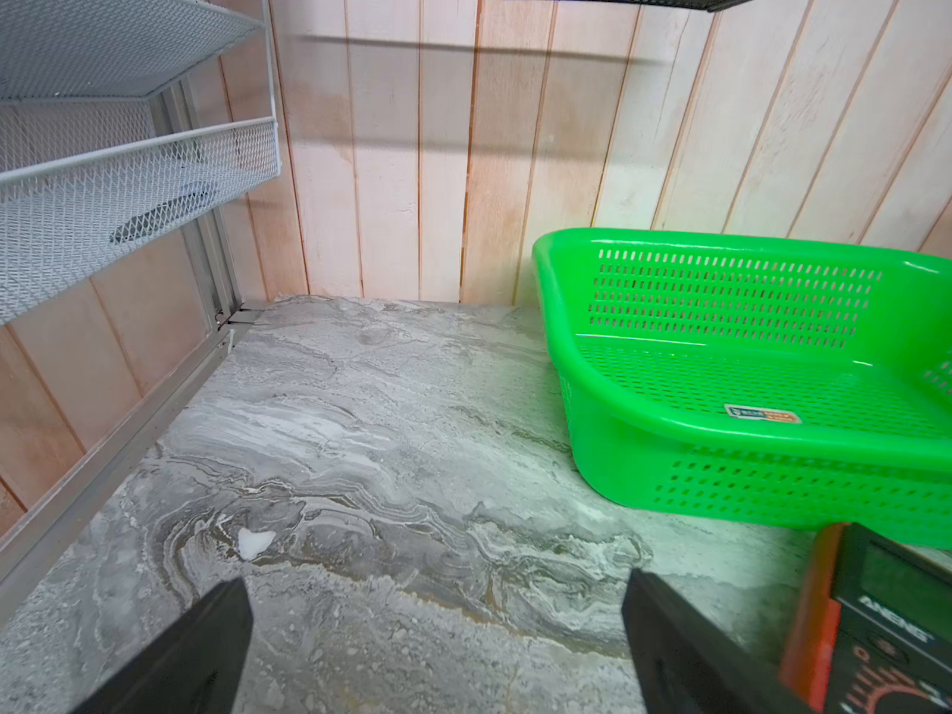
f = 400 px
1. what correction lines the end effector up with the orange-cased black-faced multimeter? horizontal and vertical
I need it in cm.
right 19, then down 8
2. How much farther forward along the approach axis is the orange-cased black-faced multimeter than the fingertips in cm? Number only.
4
